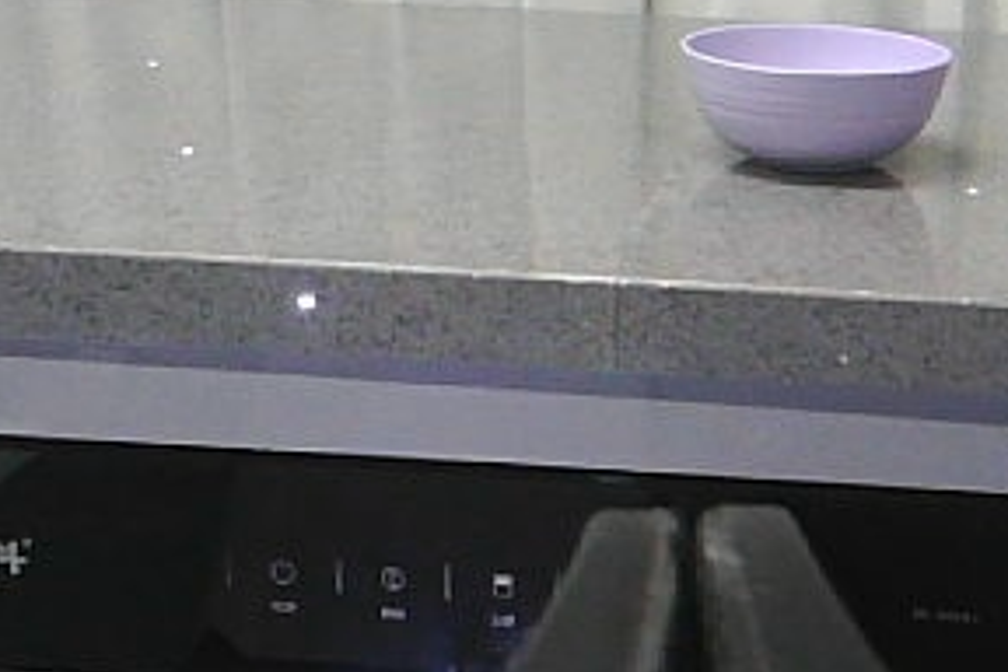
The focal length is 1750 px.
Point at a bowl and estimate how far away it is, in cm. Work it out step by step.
Position in the image: (817, 99)
Opposite edges: (698, 98), (936, 98)
Size in the image = 936 − 698 = 238 px
Physical size ≈ 11.3 cm
Distance from the camera = focal length × physical size ÷ size in the image = 1750 × 11.3 ÷ 238 = 83.1 cm
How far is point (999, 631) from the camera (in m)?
0.729
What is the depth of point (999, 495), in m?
0.712
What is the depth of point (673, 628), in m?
0.100
